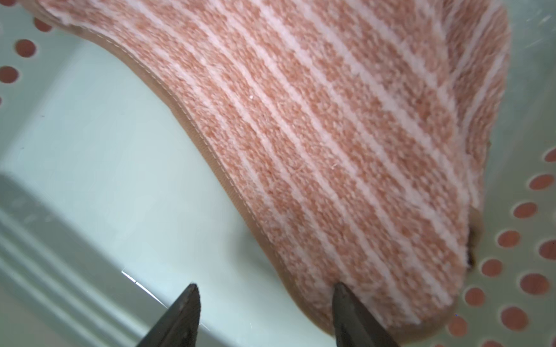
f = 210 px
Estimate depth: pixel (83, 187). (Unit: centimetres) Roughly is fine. The z-distance from the camera to pixel (83, 187) is 12 centimetres.
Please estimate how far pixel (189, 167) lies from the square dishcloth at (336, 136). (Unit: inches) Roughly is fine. The 3D distance between pixel (189, 167) and the square dishcloth at (336, 136) comes to 3 inches.
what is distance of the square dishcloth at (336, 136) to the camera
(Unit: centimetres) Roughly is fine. The z-distance from the camera to the square dishcloth at (336, 136) is 10 centimetres.
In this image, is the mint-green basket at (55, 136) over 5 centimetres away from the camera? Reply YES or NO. YES.
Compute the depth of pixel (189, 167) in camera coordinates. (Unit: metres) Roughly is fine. Seen from the camera, pixel (189, 167) lies at a depth of 0.12 metres.
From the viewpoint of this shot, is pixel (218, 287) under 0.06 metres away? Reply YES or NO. NO.
